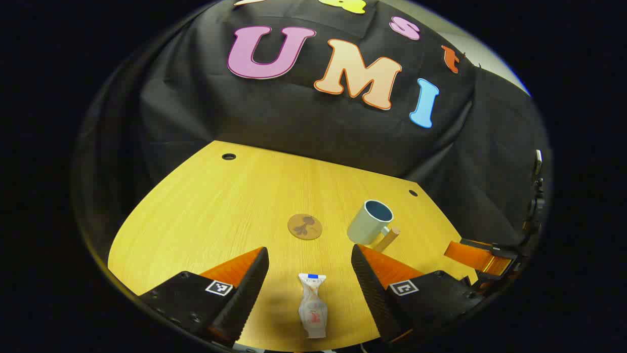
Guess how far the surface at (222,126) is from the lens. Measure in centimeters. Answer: 56.9 centimeters
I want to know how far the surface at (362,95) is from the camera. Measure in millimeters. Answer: 547 millimeters
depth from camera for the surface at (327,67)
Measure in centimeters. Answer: 47.5 centimeters
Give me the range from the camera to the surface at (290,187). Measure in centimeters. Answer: 47.1 centimeters
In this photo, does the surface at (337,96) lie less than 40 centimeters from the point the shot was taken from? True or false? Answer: False
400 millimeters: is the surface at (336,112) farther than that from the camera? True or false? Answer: True
